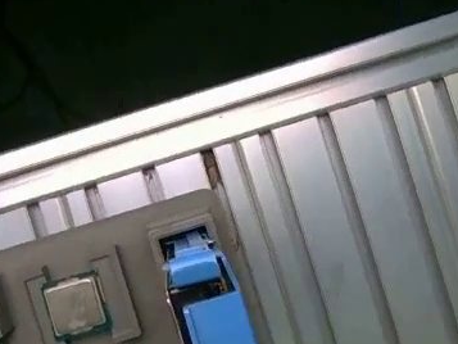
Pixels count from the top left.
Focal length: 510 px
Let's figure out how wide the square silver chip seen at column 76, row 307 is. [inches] Approx. 1.3 in.
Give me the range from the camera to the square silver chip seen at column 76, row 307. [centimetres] Approx. 31.2 cm.
